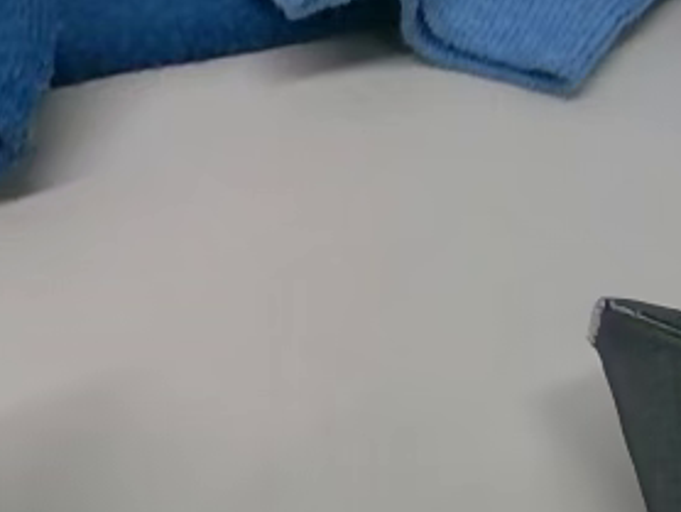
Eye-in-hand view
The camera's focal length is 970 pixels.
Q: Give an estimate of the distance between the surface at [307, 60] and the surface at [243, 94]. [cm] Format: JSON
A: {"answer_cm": 1.6}
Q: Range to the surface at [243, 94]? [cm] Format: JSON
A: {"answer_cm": 17.9}
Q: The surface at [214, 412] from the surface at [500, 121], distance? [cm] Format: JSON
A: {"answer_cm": 7.6}
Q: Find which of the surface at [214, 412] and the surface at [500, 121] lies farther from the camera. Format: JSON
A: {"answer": "surface at [500, 121]"}
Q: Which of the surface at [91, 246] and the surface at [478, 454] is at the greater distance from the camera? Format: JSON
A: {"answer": "surface at [91, 246]"}
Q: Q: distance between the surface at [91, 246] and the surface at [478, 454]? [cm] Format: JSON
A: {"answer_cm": 6.7}
